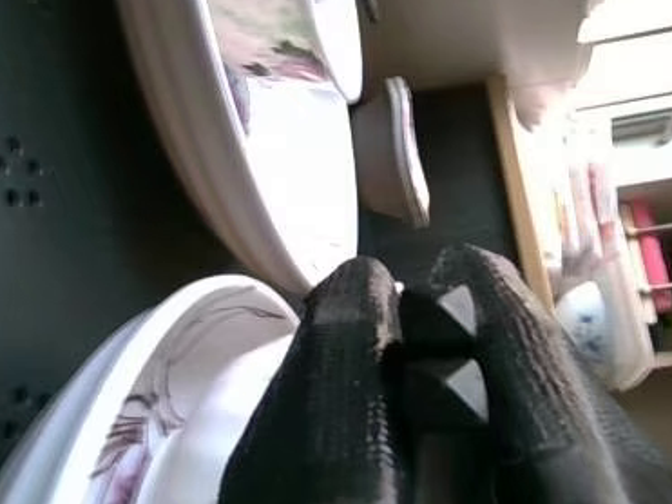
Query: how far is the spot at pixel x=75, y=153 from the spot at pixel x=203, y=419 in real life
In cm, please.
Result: Approximately 7.7cm.
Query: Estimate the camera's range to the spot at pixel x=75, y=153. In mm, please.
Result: About 185mm from the camera.
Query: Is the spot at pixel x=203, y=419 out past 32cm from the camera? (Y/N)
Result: N.
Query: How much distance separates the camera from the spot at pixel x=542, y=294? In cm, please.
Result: It's about 88.8cm away.
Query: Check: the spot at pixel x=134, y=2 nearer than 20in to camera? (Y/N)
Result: Y.
